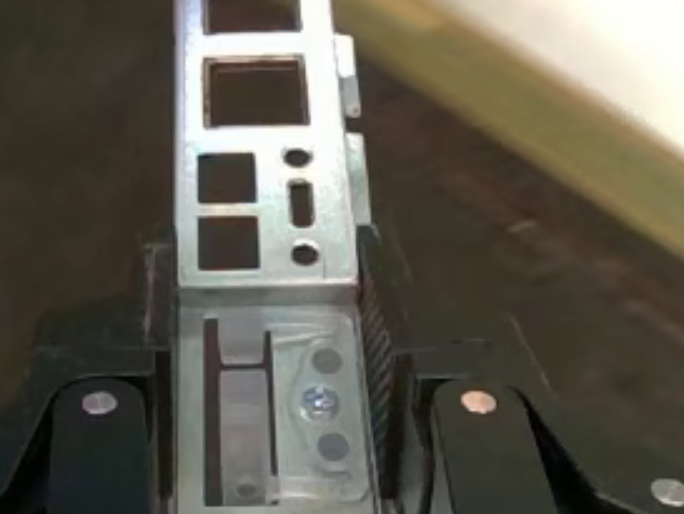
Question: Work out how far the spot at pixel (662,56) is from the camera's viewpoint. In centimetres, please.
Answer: 49.1

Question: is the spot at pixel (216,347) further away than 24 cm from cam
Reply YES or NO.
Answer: NO

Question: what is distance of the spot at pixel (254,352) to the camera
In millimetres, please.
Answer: 152

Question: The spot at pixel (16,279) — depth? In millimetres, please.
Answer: 305

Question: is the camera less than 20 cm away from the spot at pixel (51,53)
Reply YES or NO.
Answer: NO

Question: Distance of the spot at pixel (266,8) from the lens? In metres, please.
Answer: 0.193

